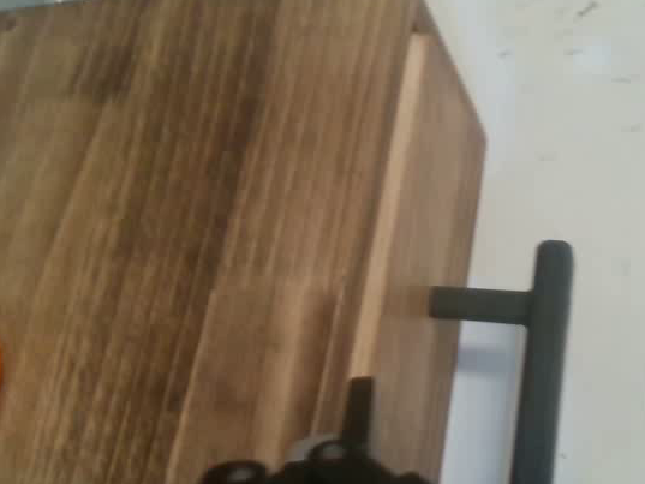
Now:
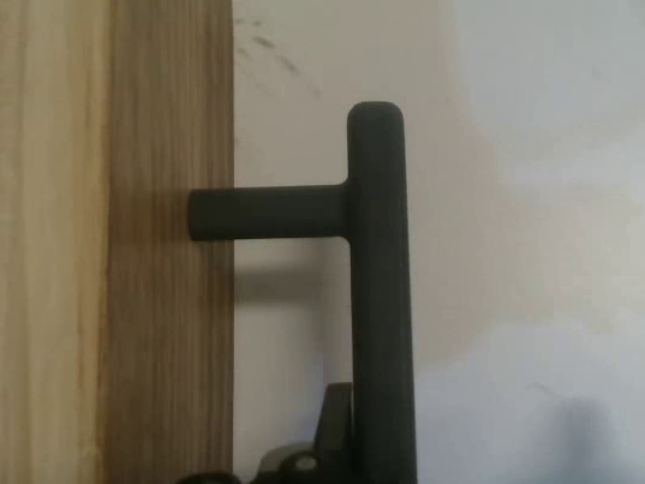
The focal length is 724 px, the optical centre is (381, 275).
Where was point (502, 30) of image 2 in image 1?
out of view
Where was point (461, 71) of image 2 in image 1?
out of view
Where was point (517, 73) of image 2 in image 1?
out of view
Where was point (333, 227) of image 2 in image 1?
moved
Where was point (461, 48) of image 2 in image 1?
out of view
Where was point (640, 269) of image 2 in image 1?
out of view
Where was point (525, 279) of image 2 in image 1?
out of view
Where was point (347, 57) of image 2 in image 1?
out of view
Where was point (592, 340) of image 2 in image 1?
out of view
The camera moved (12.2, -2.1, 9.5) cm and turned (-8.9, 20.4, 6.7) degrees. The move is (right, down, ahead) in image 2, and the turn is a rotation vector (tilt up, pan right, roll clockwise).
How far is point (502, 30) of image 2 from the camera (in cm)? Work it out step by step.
Match in image 1: out of view, so can't triangulate
Depth ~ 25.8 cm
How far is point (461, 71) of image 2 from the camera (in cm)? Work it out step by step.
Match in image 1: out of view, so can't triangulate
Depth ~ 25.7 cm
